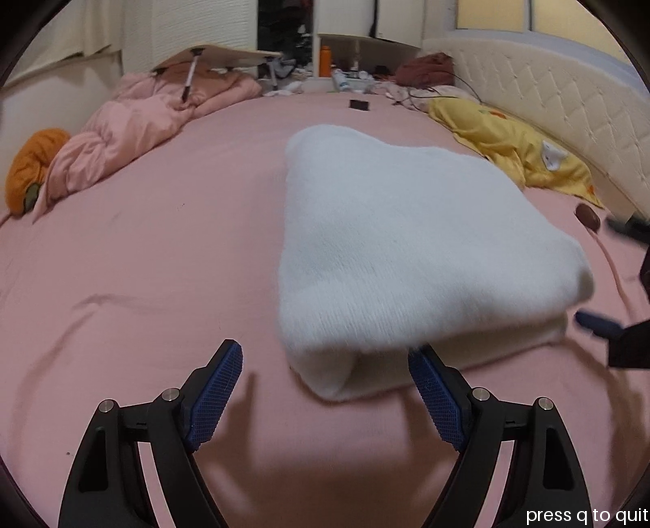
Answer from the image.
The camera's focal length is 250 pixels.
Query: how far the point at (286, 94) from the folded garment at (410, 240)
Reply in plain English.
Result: About 129.3 cm, straight-line.
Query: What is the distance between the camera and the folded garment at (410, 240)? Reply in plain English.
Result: That's 10.0 cm.
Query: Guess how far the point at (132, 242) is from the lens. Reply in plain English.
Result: About 21.6 cm.
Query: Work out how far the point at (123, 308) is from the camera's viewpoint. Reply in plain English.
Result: Depth: 15.8 cm.
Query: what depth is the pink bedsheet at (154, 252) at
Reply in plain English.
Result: The camera is 20.5 cm from the pink bedsheet at (154, 252).
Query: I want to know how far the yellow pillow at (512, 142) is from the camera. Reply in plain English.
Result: About 35.2 cm.
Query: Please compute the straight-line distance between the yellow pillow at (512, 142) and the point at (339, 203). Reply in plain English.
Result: Straight line: 50.4 cm.
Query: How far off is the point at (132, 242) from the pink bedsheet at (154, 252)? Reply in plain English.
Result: Looks like 4.8 cm.
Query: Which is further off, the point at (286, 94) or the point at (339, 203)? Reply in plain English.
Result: That would be the point at (286, 94).
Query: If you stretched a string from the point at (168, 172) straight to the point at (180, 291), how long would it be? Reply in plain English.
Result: 29.8 cm
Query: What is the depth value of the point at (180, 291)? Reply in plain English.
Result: Estimated at 17.4 cm.
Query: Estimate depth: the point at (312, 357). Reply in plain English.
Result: It's roughly 9.8 cm from the lens.
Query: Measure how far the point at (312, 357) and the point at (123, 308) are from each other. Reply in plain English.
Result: Best guess: 17.4 cm.
